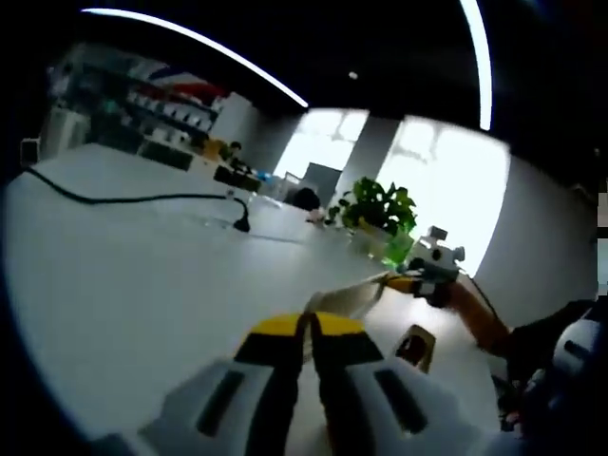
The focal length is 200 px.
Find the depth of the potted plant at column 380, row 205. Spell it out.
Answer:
eighty-nine centimetres
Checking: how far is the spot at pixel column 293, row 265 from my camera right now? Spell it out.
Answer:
thirty-five centimetres
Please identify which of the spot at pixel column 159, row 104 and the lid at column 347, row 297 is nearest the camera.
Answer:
the lid at column 347, row 297
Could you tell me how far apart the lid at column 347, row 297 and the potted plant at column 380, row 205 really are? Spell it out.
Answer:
seventy-eight centimetres
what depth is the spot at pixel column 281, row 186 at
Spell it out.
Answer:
one hundred sixty-five centimetres
